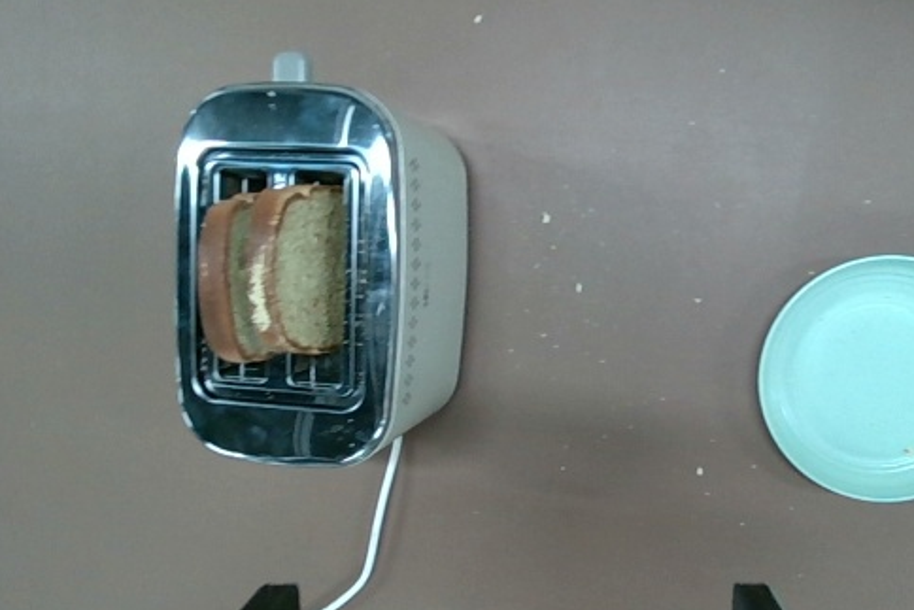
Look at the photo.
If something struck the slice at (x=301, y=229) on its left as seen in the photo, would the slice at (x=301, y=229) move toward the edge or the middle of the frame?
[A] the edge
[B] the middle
[B] the middle
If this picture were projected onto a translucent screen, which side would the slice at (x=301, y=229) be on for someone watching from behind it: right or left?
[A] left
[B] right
[B] right
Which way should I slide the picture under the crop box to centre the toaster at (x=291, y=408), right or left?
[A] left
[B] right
[B] right
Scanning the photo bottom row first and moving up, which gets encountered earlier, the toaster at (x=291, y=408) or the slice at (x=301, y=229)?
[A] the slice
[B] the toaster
[B] the toaster
